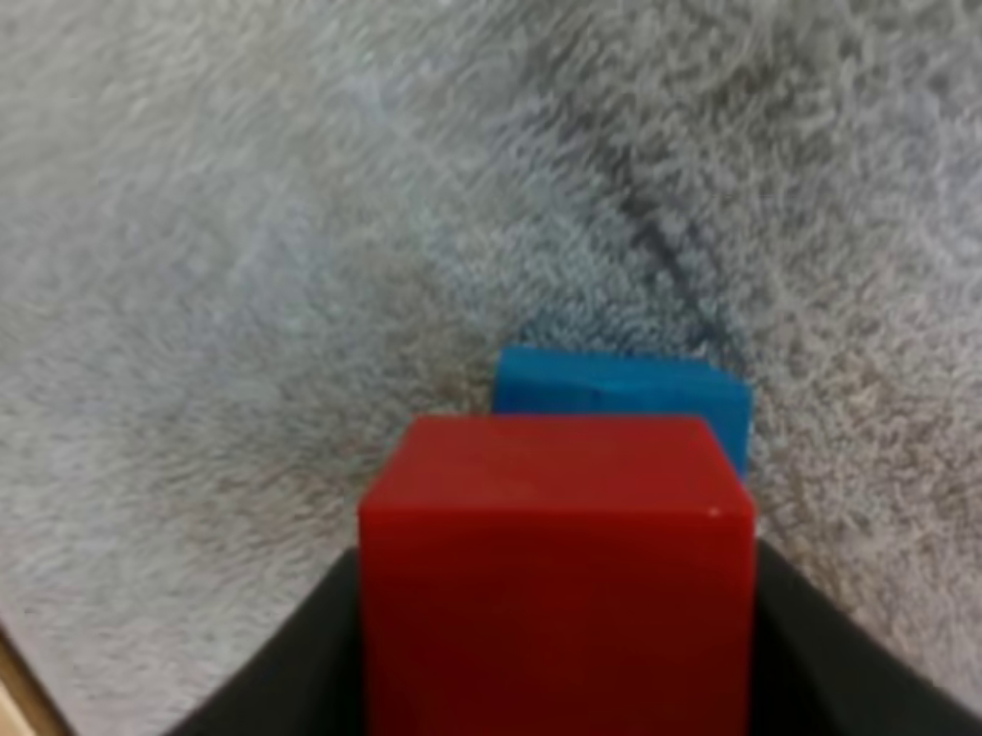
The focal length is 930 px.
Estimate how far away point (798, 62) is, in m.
0.171
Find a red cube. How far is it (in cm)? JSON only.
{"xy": [557, 563], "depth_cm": 9.9}
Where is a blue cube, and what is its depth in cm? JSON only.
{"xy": [540, 382], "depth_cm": 14.8}
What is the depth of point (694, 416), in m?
0.139
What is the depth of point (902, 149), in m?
0.172
